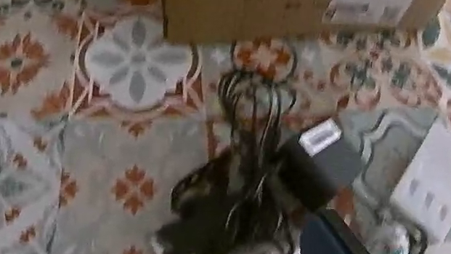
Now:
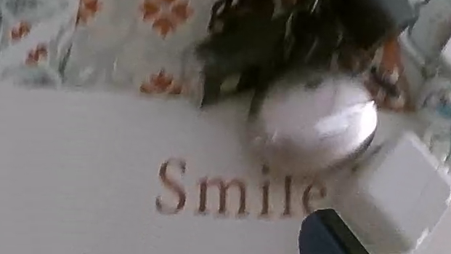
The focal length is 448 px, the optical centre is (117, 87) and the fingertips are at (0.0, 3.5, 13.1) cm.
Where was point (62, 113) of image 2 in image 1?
out of view
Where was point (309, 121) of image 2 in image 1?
out of view
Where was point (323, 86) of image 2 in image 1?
out of view
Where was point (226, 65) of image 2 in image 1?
[183, 248]
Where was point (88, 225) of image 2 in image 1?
out of view
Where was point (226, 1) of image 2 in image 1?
[185, 181]
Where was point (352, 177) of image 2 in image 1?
out of view
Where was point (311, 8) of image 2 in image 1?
[253, 195]
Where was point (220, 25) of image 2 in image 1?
[178, 210]
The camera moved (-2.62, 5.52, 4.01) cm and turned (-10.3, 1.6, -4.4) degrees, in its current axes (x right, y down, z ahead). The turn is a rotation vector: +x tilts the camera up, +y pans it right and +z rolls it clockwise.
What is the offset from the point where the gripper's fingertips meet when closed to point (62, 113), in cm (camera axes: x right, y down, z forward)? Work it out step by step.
Same point in image 1: out of view, so can't triangulate
Depth by eye ≈ 21.7 cm
Right of the camera = (x − centre x) × depth ÷ focal length = (62 − 117) × 21.7 ÷ 448 = -2.7 cm
Down from the camera = (y − centre y) × depth ÷ focal length = (113 − 87) × 21.7 ÷ 448 = 1.3 cm
From the fingertips = (right, down, depth) − fingertips = (-2.7, 1.3, 21.7) − (0.0, 3.5, 13.1) = (-2.7, -2.2, 8.6) cm
Is that point where the fingertips would close? no
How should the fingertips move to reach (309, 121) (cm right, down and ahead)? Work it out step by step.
Same point in image 1: out of view, so can't triangulate
Depth by eye ≈ 17.9 cm
Right of the camera ≈ 8.2 cm
Down from the camera ≈ 1.4 cm
From the fingertips = (right, down, depth) − fingertips = (8.2, 1.4, 17.9) − (0.0, 3.5, 13.1) = (8.2, -2.1, 4.8) cm
Is that point where the fingertips would close? no
